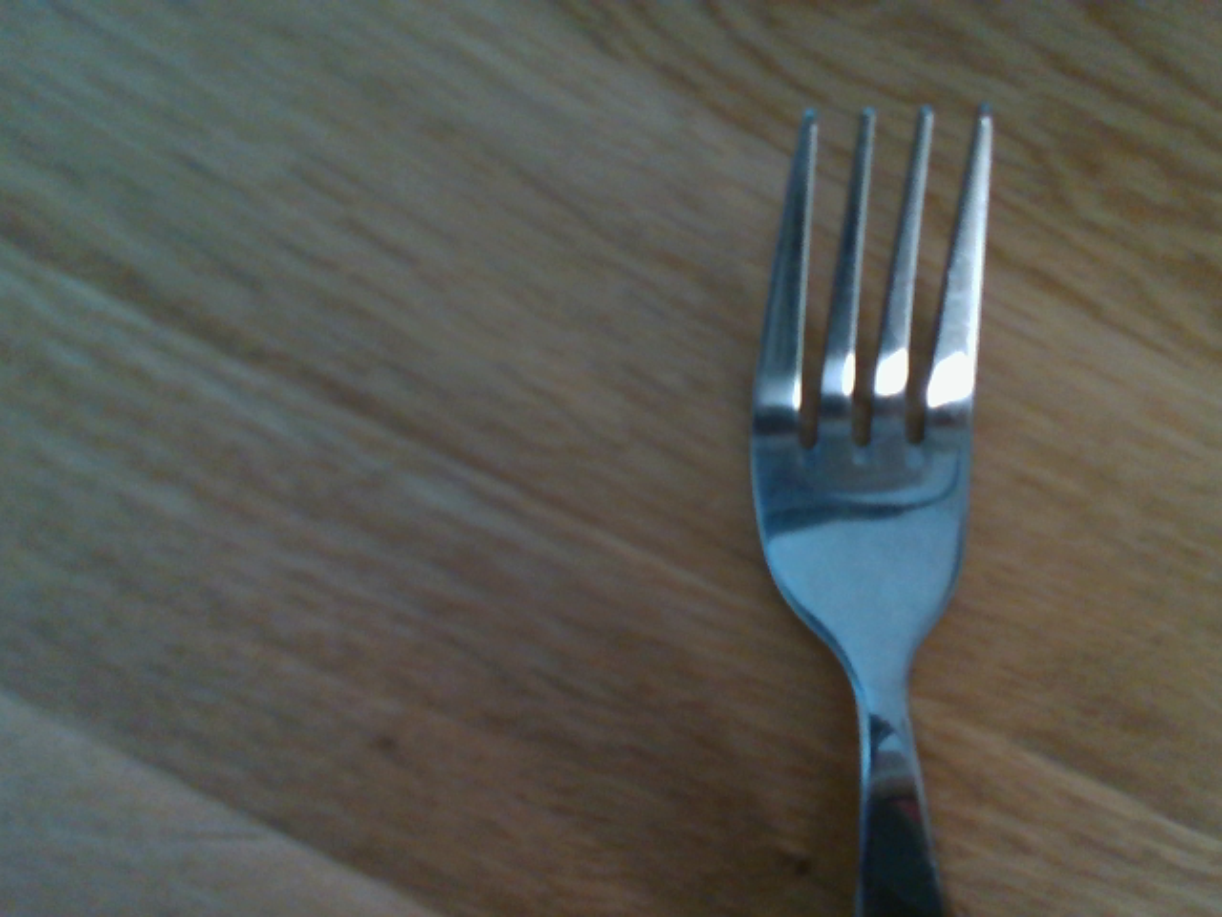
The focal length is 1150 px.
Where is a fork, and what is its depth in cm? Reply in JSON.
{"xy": [863, 545], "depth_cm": 13.9}
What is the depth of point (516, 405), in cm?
14.3
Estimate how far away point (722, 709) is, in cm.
14.2
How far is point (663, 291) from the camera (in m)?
0.143
